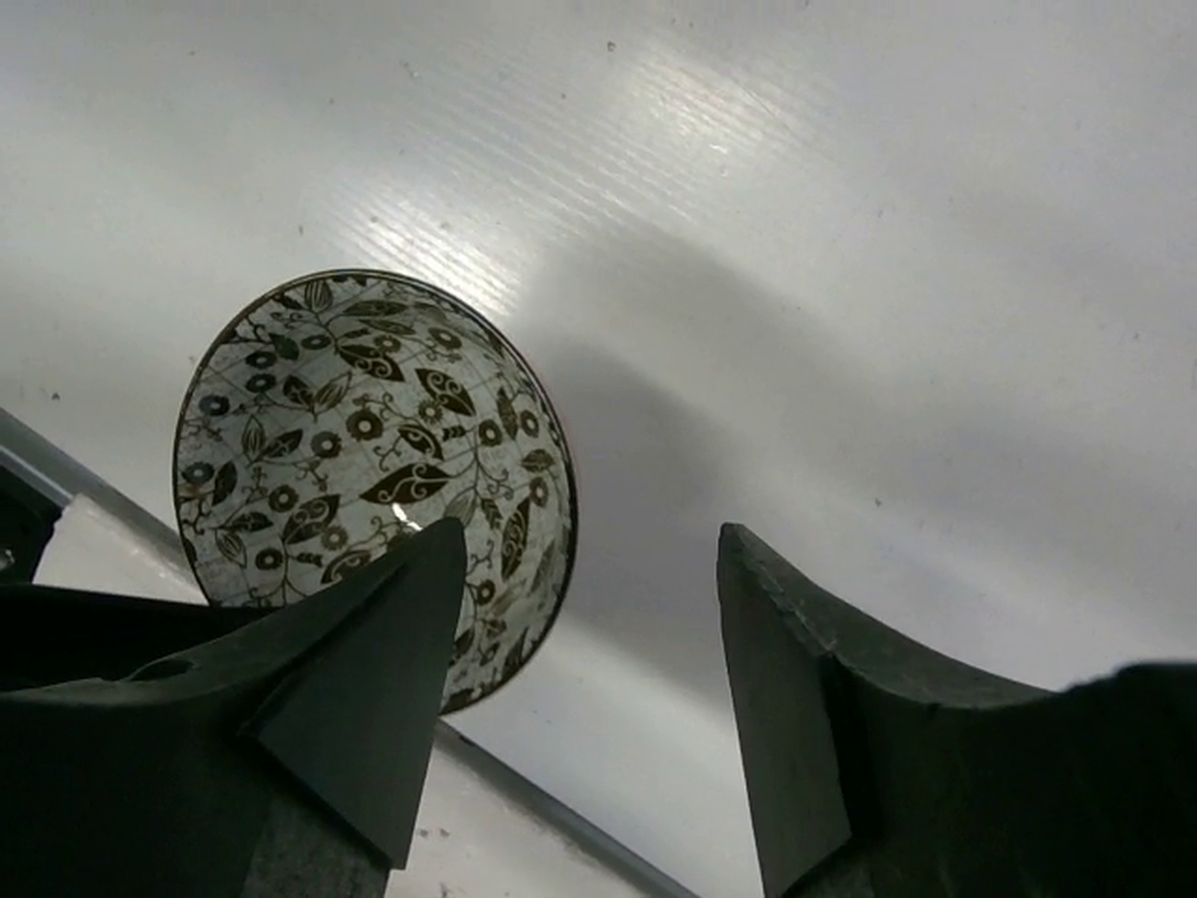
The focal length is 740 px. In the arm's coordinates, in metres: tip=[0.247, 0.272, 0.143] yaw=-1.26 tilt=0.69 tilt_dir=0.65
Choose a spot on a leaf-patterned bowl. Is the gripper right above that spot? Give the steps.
Leaf-patterned bowl: pixel (360, 410)
Where the gripper would land: (698, 416)
Gap right in the image ≈ -0.088 m
Gap up in the image ≈ 0.011 m
Image right, in the arm's axes = (cos(yaw), sin(yaw)) = (cos(-1.26), sin(-1.26)) = (0.306, -0.952)
Image up, in the arm's axes = (-sin(yaw), cos(yaw)) = (0.952, 0.306)
Move = gap right × image right + gap up × image up = -0.088 × (0.306, -0.952) + 0.011 × (0.952, 0.306) = (-0.016, 0.087) m
Target = tip + move = (0.247, 0.272) + (-0.016, 0.087) = (0.231, 0.359) m
Length of the move = √((-0.016)² + 0.087²) = 0.088 m
Lined up (within 0.02 m)? 0.088 ≥ 0.02, so no
